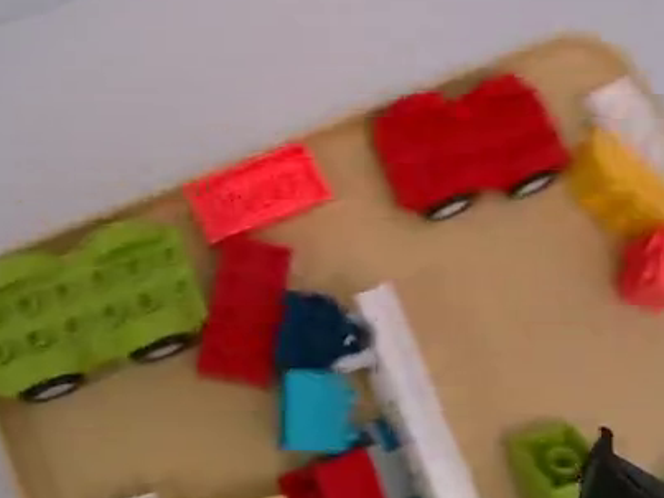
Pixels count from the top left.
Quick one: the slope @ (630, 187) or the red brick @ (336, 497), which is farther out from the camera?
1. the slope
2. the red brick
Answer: 1
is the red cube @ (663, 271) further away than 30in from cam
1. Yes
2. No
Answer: 2
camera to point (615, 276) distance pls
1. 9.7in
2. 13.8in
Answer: 2
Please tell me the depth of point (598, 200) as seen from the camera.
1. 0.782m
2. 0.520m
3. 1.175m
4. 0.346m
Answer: 4
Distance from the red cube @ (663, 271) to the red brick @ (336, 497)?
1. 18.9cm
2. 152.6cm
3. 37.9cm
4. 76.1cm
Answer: 1
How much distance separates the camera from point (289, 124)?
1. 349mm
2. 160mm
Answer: 1
